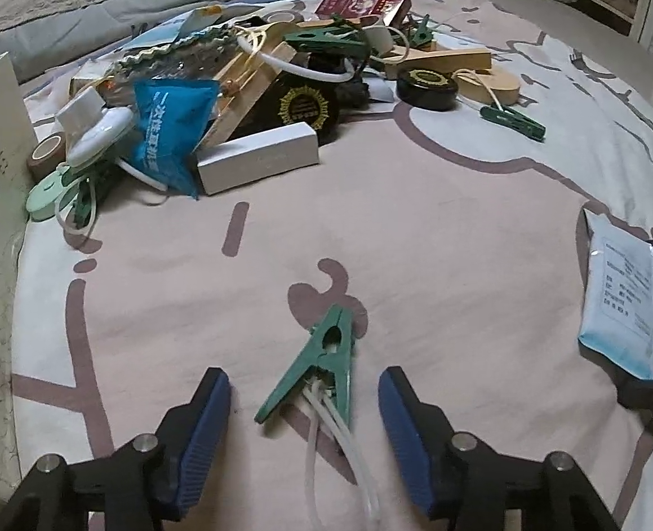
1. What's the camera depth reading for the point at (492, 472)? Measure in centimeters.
The camera is 6.1 cm from the point at (492, 472).
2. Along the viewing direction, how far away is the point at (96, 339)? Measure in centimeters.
Looks like 11.8 cm.
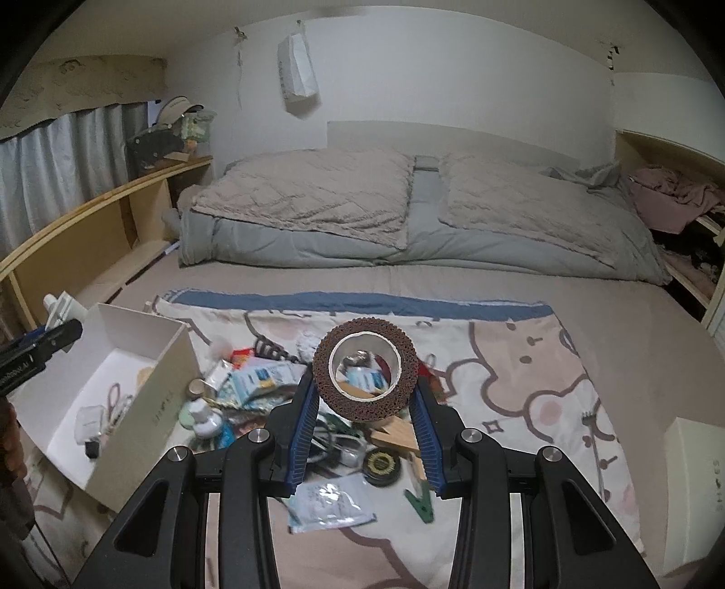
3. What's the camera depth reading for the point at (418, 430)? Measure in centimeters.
The camera is 9.3 cm from the point at (418, 430).
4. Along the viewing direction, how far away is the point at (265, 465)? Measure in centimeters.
Looks like 6.4 cm.
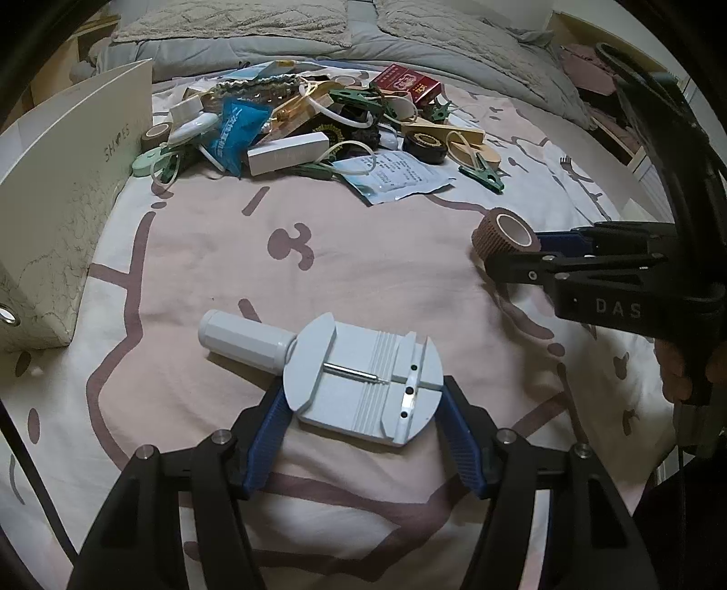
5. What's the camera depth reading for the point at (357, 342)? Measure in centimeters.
The camera is 10.6 cm from the point at (357, 342).
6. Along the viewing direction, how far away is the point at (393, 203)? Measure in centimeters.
Looks like 18.7 cm.
